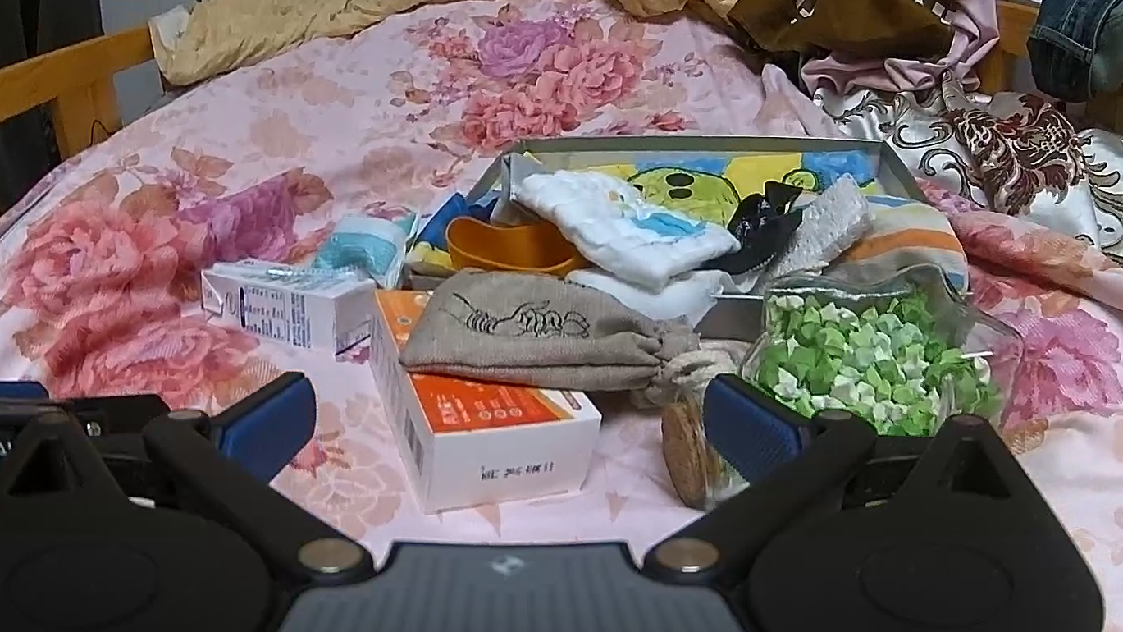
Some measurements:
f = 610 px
* **farther target (the orange box, the grey drawstring pouch @ (x=554, y=333)):** the grey drawstring pouch
* **length estimate for the grey drawstring pouch @ (x=554, y=333):** 5.1 inches
